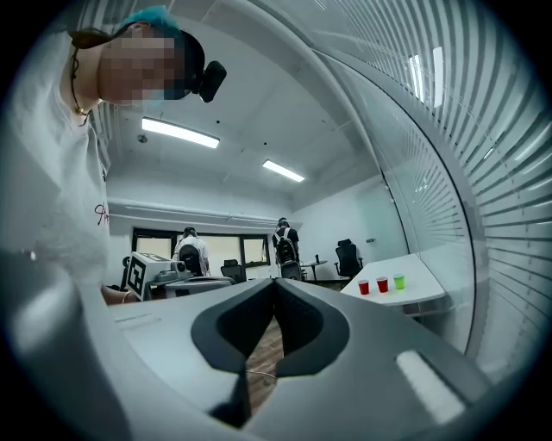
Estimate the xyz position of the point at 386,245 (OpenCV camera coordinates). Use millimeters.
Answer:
(2602, 698, 2486)

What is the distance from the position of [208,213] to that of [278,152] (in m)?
2.19

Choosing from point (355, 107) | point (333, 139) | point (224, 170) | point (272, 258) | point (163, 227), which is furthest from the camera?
point (272, 258)

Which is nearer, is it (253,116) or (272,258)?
(253,116)

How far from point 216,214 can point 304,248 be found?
3050 mm

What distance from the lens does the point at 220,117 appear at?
6.379ft

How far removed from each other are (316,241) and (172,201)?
411.3 cm

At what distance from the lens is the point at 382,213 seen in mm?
2636

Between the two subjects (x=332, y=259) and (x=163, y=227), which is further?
(x=332, y=259)

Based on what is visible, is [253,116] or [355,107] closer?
[355,107]

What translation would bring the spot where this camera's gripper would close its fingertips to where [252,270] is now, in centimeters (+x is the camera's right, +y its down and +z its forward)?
(-68.4, 152.5, 352.1)

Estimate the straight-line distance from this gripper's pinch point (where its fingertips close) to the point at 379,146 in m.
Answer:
1.76

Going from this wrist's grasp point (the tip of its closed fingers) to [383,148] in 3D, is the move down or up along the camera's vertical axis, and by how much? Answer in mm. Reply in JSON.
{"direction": "up", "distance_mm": 745}

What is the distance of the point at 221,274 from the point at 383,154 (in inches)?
155.79

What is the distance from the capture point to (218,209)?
125.25 inches

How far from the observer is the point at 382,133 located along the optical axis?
777 mm

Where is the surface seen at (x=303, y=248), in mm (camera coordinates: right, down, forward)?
(944, 1120, 4398)

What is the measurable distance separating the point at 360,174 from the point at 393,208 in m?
1.29

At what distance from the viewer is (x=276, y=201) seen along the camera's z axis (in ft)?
15.01

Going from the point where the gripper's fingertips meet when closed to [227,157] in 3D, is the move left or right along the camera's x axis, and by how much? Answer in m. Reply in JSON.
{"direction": "left", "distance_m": 1.172}

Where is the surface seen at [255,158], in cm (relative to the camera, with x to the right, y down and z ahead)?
(-51.2, -145.9, 313.8)

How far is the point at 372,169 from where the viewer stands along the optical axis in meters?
2.88

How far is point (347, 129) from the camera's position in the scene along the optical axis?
255.2cm

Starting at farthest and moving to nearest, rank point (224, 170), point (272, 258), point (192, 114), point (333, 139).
point (272, 258)
point (224, 170)
point (333, 139)
point (192, 114)

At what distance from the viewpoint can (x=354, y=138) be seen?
2829 millimetres

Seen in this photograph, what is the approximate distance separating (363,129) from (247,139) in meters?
2.20

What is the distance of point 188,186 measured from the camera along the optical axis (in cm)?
280.9
